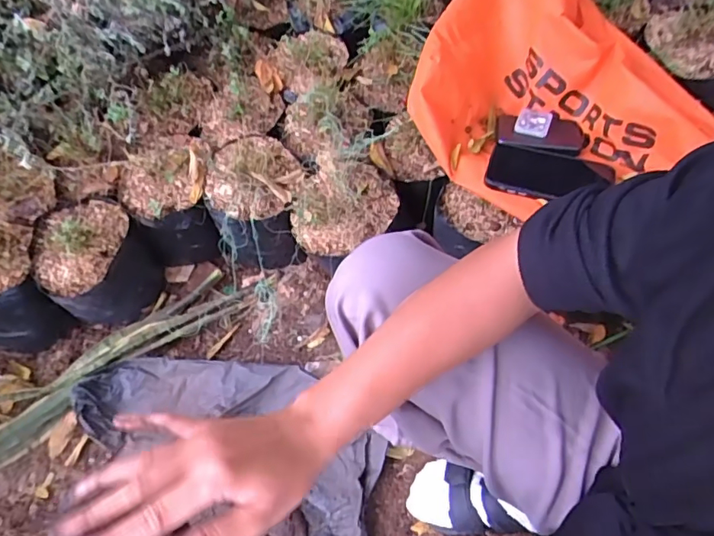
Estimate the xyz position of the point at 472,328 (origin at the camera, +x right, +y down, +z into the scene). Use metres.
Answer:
(0.084, 0.044, 0.374)

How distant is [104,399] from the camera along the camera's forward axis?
0.77 m

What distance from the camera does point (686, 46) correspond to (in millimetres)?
747

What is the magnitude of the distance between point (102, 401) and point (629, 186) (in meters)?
0.74

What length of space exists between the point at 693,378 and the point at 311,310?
640 mm

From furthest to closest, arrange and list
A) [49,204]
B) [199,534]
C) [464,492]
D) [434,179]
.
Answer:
[49,204]
[434,179]
[464,492]
[199,534]

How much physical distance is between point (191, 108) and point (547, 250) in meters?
0.70

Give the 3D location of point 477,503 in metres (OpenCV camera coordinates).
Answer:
(0.142, 0.277, 0.610)

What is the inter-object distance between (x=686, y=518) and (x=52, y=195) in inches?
34.54

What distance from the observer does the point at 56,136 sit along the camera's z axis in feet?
2.62

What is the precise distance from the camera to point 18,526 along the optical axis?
2.368ft

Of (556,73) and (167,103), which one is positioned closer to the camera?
(556,73)

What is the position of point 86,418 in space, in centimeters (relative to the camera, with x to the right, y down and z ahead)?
(-39.2, 21.7, 75.0)

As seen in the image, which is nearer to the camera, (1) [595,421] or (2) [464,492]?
(1) [595,421]

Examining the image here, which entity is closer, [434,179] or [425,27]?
[434,179]

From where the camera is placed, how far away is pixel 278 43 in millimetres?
878

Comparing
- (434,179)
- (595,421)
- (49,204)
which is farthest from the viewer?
(49,204)

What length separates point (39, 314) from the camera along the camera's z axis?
76.6 centimetres

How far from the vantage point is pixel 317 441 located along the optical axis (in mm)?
344

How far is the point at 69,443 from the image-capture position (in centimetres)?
76.8

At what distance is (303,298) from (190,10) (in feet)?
1.71

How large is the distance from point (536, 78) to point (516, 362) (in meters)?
0.44

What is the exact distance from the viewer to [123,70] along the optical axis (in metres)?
0.83
